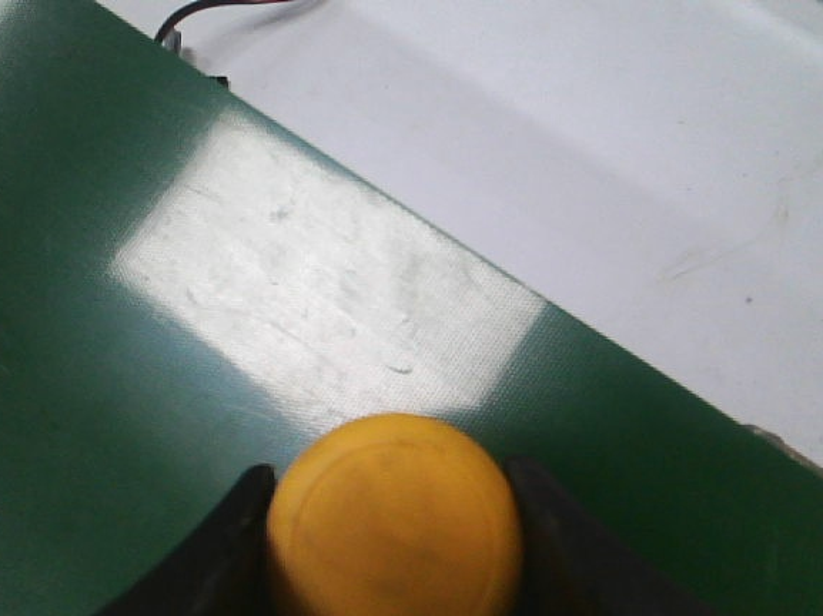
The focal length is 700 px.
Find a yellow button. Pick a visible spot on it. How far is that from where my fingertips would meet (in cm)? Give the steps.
Where the fingertips would meet: at (404, 518), depth ≈ 11.7 cm
Yellow button: at (395, 531), depth ≈ 9.2 cm
Ahead = object depth - fingertip depth = 9.2 - 11.7 = -2.5 cm
Right of the fingertips ≈ -0.2 cm
Down from the fingertips ≈ -0.5 cm
Total distance = sqrt(ahead^2 + right^2 + down^2) = sqrt((-2.5)^2 + (-0.2)^2 + (-0.5)^2) = 2.6 cm
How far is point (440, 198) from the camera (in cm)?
25.9
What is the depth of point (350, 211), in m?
0.186
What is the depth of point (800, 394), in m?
0.239
